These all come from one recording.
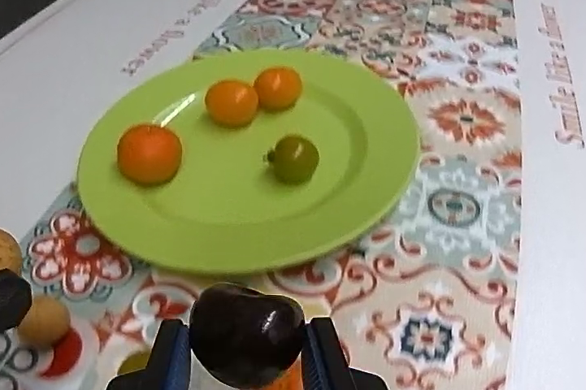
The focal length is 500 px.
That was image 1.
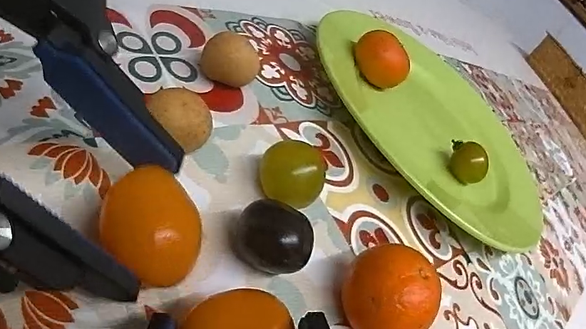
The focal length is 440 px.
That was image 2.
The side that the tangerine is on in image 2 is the right.
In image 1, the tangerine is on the left.
